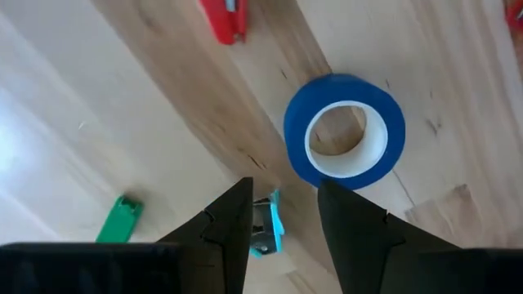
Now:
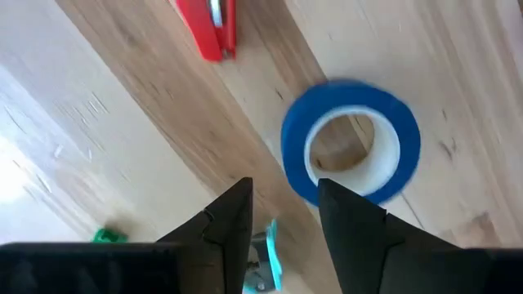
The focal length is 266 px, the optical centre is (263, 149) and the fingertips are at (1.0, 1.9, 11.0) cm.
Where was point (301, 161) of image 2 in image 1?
[302, 145]
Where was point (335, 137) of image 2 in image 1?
[334, 119]
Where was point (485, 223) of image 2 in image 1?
[463, 192]
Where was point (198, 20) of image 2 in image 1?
[213, 5]
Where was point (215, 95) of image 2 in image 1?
[225, 75]
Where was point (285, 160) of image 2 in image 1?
[287, 142]
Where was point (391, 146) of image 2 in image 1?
[380, 134]
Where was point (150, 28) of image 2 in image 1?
[167, 11]
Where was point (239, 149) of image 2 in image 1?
[246, 124]
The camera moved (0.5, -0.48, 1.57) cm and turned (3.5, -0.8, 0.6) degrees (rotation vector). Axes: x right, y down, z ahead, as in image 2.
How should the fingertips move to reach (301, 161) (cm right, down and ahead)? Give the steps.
In image 1: (302, 145)
Lens distortion: small
With the camera's turn undone = (302, 145) rotated by (-3.5, 0.8, -0.6) degrees = (306, 161)
Disparity in x = 306 − 301 = 5 px, too small to triangulate
Depth by eye ≈ 12.1 cm
Right of the camera = (x − centre x) × depth / focal length = (301 − 263) × 12.1 / 266 = 1.7 cm
Down from the camera = (y − centre y) × depth / focal length = (161 − 149) × 12.1 / 266 = 0.5 cm
From the fingertips = (right, down, depth) − fingertips = (1.7, 0.5, 12.1) − (1.0, 1.9, 11.0) = (0.7, -1.4, 1.1) cm
Is that point where the fingertips would close? no
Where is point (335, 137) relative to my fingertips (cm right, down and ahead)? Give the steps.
In image 1: (334, 119)
Lens distortion: small
With the camera's turn undone = (334, 119) rotated by (-3.5, 0.8, -0.6) degrees = (337, 135)
Disparity in x = 337 − 335 = 2 px, too small to triangulate
Depth by eye ≈ 14.1 cm
Right of the camera = (x − centre x) × depth / focal length = (335 − 263) × 14.1 / 266 = 3.8 cm
Down from the camera = (y − centre y) × depth / focal length = (137 − 149) × 14.1 / 266 = -0.6 cm
From the fingertips = (right, down, depth) − fingertips = (3.8, -0.6, 14.1) − (1.0, 1.9, 11.0) = (2.8, -2.5, 3.1) cm
Is that point where the fingertips would close? no
